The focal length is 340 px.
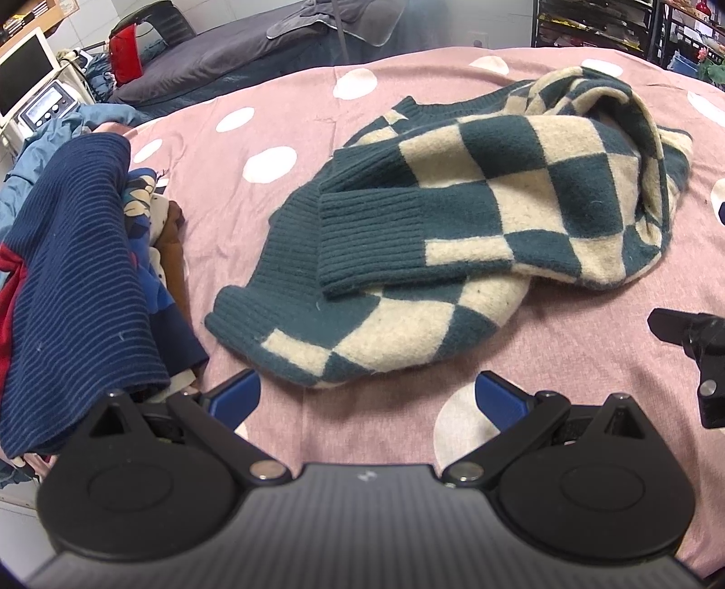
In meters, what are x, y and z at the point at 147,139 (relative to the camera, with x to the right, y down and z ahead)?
(-0.431, -0.302, 0.514)

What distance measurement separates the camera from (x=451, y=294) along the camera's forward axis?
0.596 ft

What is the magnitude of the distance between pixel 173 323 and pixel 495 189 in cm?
25.3

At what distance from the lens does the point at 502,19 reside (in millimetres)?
933

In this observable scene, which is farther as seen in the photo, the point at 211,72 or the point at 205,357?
the point at 211,72

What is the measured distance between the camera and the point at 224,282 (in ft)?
0.925

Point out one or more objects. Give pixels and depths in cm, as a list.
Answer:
- pink polka-dot bedspread (253, 190): 35.0 cm
- navy striped knit (77, 271): 15.9 cm

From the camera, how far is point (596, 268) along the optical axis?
0.175 m

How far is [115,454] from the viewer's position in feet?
0.172

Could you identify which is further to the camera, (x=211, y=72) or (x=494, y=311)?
(x=211, y=72)

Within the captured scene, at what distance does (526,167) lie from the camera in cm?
18.8

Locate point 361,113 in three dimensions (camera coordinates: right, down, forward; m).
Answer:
(-0.005, -0.226, 0.386)

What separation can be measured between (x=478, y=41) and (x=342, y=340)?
1.487 m

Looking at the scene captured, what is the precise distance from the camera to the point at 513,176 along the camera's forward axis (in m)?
0.200

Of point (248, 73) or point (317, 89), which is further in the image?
point (248, 73)

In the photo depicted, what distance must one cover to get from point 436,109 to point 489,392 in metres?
0.332

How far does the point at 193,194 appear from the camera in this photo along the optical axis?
37.5cm

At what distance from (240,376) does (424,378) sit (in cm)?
11.4
